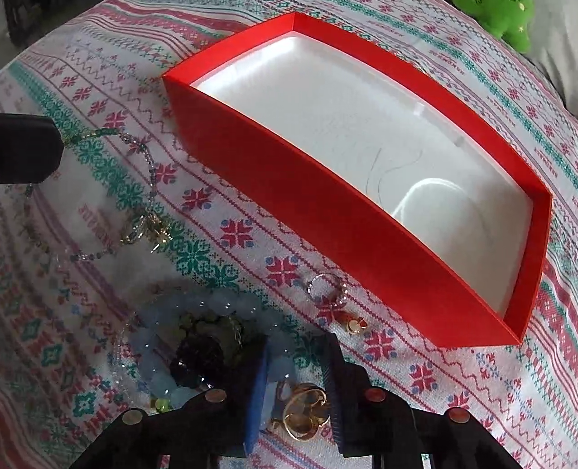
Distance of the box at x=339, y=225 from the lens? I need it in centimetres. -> The depth is 10.2 cm.
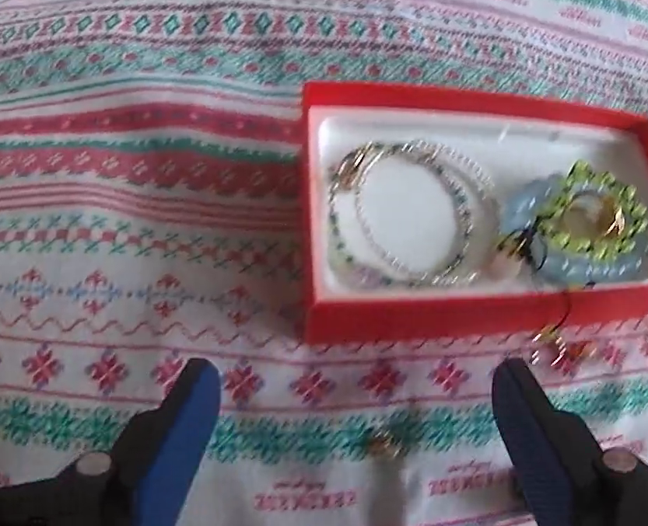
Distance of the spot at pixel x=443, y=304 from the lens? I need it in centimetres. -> The depth is 15.4 cm.
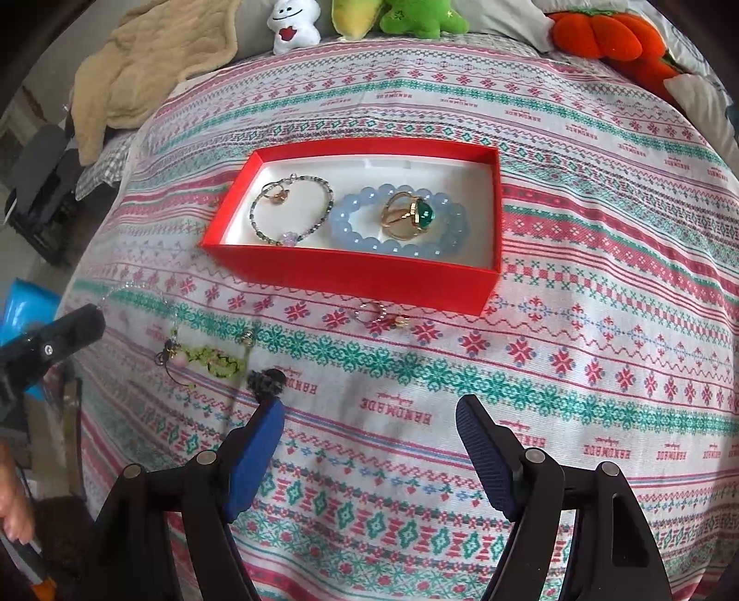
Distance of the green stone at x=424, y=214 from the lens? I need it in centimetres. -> The depth is 14.3 cm.
